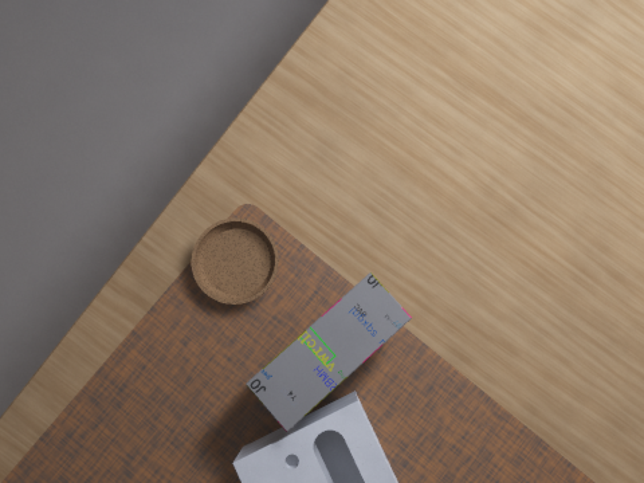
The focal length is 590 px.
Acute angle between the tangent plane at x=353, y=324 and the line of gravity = 90°
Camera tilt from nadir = 7°
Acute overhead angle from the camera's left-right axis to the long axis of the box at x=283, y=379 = 41°
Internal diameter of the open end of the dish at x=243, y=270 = 7.1 centimetres
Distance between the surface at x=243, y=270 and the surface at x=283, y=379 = 12.0 centimetres
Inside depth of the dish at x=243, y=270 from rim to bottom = 1.2 centimetres
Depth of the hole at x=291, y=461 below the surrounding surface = 0.8 centimetres
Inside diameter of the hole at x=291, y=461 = 1.1 centimetres
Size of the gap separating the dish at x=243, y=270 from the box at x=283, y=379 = 4.9 centimetres
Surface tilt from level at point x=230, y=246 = 0°
